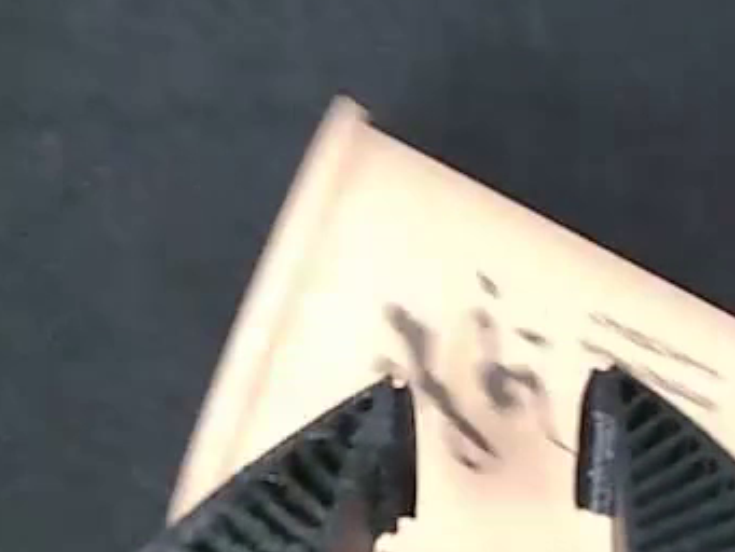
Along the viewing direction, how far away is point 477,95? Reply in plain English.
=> The camera is separated from point 477,95 by 0.197 m.
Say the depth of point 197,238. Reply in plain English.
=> The depth of point 197,238 is 0.202 m.
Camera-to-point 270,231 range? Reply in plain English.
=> The camera sees point 270,231 at a depth of 0.201 m.
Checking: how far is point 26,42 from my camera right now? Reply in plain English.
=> Point 26,42 is at a depth of 0.205 m.
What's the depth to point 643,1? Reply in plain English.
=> The scene depth at point 643,1 is 0.195 m.
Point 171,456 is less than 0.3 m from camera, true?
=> yes
